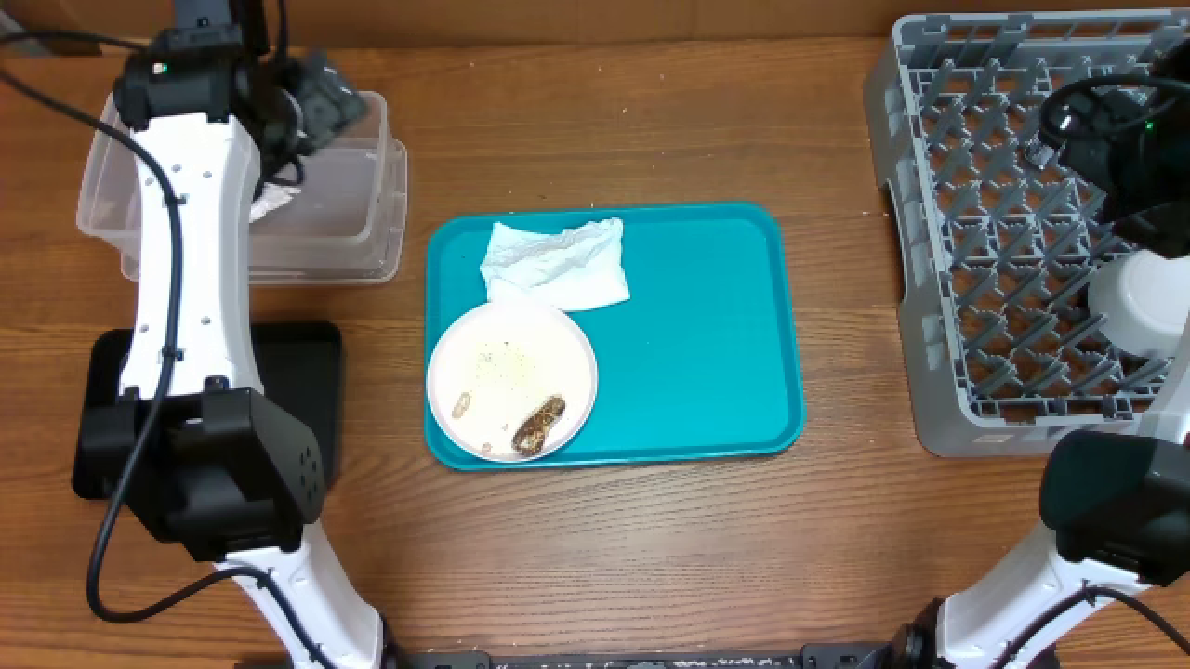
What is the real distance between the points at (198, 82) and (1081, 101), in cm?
61.7
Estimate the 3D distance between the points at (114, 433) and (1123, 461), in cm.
53.3
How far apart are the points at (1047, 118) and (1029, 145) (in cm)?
2.3
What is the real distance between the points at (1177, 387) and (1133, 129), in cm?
22.5
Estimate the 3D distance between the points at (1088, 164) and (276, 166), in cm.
62.9
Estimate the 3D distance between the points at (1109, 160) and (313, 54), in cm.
63.1
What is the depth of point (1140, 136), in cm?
57.3
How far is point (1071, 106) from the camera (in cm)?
63.2
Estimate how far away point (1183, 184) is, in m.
0.563
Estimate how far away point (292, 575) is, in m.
0.556
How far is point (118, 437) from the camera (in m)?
0.446
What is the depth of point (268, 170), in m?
0.709
